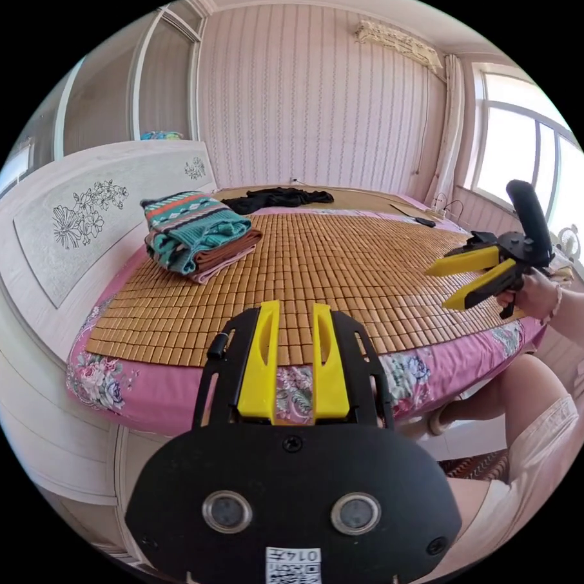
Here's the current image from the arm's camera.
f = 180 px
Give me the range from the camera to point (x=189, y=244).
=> 45.0 cm
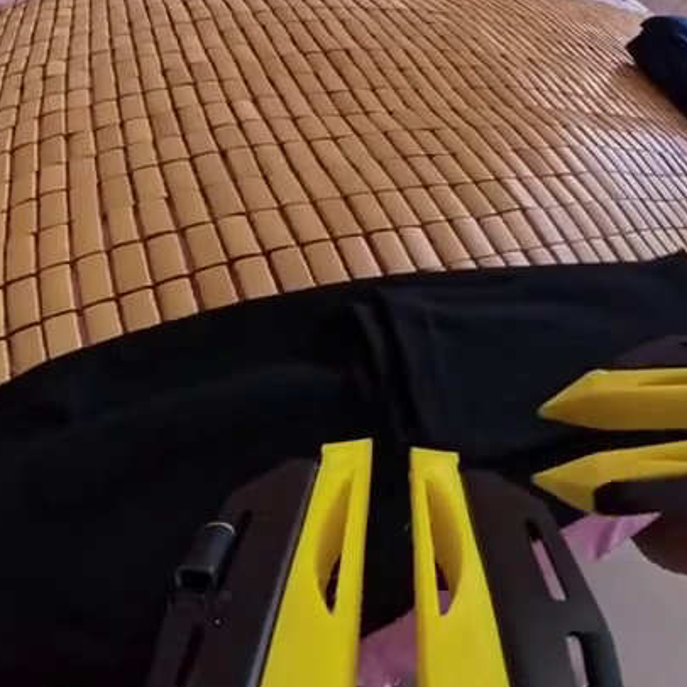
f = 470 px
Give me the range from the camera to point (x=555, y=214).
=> 44.5 cm
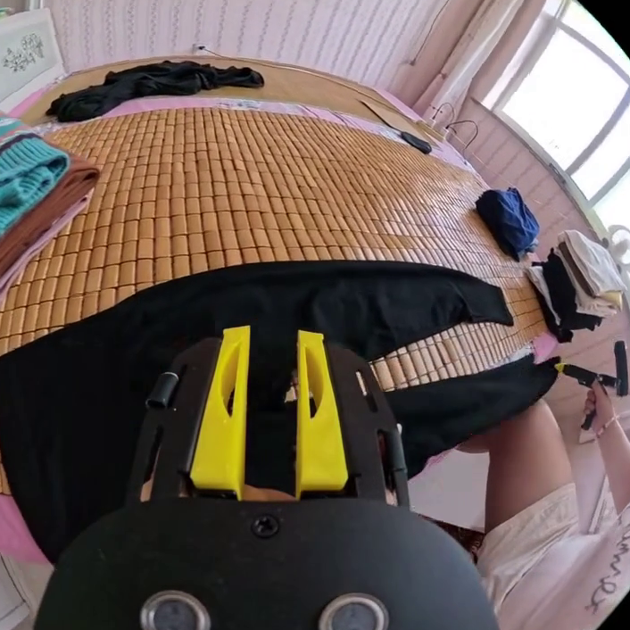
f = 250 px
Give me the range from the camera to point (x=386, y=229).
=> 57.3 cm
